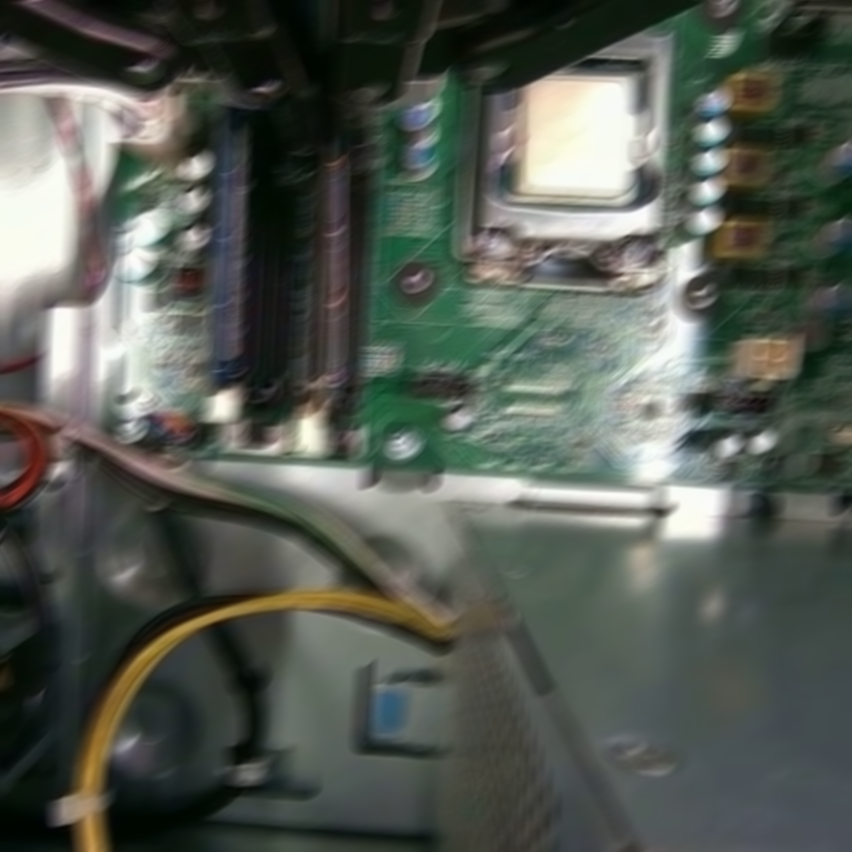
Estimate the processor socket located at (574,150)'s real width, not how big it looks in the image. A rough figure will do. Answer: 0.03 m
